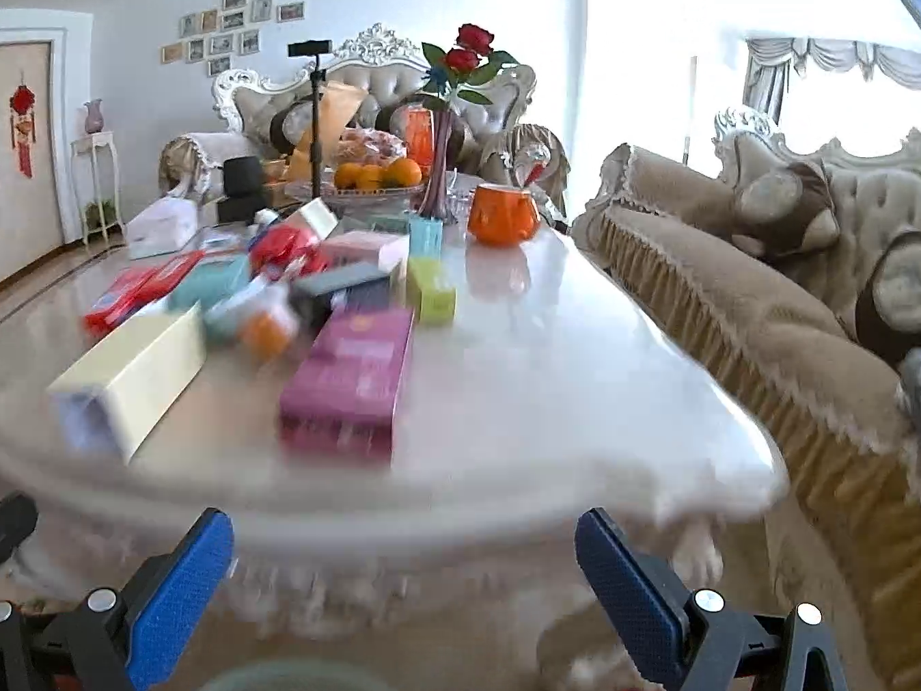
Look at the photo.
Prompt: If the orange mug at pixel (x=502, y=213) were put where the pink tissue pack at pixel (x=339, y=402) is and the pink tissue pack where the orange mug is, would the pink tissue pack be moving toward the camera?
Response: No.

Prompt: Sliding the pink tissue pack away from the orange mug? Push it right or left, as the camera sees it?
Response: Left.

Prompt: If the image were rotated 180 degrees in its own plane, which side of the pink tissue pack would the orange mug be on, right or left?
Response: Left.

